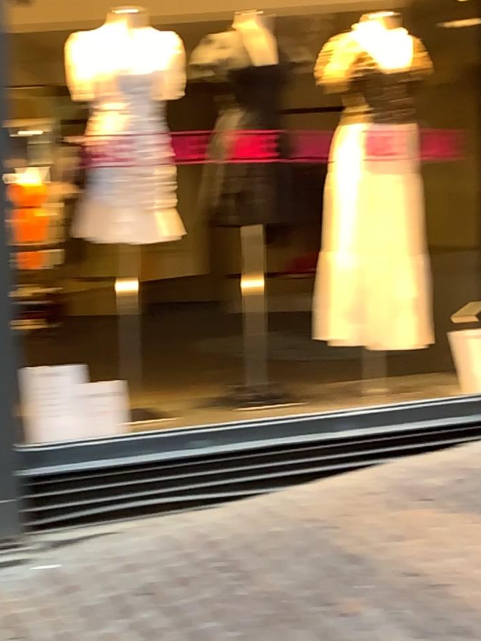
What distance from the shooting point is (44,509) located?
408 centimetres

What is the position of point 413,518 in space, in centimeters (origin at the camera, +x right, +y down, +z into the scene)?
(61, 70, 390)

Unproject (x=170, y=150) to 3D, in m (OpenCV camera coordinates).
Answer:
(-0.28, -0.69, 4.28)

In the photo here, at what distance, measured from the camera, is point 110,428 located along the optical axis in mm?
4180

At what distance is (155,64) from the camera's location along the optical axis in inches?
170

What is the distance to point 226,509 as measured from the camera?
13.8 ft

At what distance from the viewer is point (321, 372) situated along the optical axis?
4.87 m

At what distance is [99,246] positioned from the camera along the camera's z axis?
4.34 meters

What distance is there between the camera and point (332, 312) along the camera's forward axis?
16.4ft

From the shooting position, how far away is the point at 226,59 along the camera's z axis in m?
4.62

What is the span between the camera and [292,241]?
487 cm

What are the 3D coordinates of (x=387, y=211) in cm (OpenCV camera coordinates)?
(66, -49, 484)

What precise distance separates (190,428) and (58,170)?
1.17 meters
